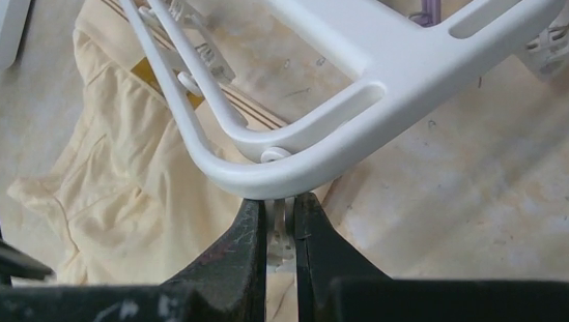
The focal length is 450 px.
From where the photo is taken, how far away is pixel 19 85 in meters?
0.451

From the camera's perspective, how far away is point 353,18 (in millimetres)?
146

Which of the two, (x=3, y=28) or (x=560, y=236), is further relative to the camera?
(x=3, y=28)

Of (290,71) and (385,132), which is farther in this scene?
(290,71)

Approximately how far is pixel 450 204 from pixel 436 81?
104mm

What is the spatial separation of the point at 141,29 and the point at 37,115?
280 millimetres

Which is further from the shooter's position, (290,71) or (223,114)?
(290,71)

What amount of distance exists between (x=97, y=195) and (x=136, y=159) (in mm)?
62

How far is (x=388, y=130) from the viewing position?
0.399 ft

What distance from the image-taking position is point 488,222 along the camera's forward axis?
0.650 ft

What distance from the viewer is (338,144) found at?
0.392 feet

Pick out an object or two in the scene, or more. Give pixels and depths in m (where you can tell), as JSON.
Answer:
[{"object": "desk", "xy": [537, 198], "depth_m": 0.189}, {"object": "hanger", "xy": [361, 41]}]

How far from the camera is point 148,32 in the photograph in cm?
19.3

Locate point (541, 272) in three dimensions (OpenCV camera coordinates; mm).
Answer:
(107, 46, 183)

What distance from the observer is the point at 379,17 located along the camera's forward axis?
0.464 feet

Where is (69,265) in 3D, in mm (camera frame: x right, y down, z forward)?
(-158, 77, 339)

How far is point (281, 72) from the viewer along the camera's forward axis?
0.278 m

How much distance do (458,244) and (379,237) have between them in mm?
38
